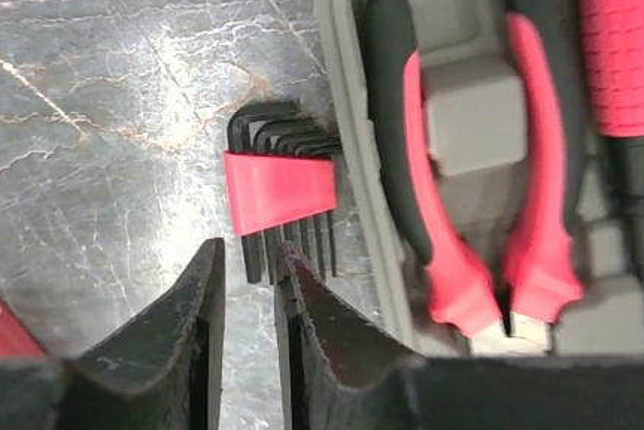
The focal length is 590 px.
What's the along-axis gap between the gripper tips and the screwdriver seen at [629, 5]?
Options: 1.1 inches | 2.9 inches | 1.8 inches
1.8 inches
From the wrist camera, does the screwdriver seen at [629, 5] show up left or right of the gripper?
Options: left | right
right
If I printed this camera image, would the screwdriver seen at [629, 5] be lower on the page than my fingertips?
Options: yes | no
no
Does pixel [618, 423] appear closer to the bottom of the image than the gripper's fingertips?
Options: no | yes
yes
